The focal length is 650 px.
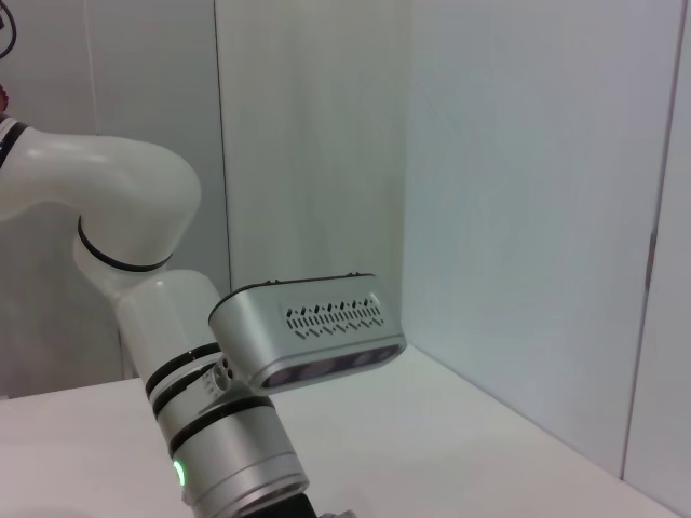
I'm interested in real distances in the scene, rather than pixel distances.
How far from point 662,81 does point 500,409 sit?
1.203 feet

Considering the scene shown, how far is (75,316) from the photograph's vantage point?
1742 millimetres

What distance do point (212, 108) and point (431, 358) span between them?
1.192m

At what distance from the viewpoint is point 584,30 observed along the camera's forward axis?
58.0 centimetres

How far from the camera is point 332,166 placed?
1372 millimetres

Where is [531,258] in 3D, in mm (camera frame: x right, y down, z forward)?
(180, -3, 661)

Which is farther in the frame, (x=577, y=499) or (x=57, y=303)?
(x=57, y=303)

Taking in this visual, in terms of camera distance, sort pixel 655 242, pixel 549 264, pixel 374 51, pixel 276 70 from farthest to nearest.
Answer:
pixel 276 70 > pixel 374 51 > pixel 549 264 > pixel 655 242

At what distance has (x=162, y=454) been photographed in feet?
2.003

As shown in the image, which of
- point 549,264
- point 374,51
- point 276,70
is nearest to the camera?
point 549,264

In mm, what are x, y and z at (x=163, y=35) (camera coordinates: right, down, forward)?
(-478, -572, 1667)

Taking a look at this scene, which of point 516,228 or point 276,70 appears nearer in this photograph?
point 516,228

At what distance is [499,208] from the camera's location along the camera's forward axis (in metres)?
0.700

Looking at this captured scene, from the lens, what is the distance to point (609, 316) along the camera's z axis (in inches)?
22.84

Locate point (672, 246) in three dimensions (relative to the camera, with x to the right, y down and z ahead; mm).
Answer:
(252, -11, 520)

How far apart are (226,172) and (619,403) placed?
1.518 metres

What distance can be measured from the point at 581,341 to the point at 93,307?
1460 millimetres

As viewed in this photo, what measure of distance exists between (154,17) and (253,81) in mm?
282

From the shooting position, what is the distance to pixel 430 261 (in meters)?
0.827

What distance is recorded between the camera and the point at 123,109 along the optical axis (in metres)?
1.675

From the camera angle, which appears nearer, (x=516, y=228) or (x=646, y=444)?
(x=646, y=444)

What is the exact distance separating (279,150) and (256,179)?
0.561 ft

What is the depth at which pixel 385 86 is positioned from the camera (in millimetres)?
1172
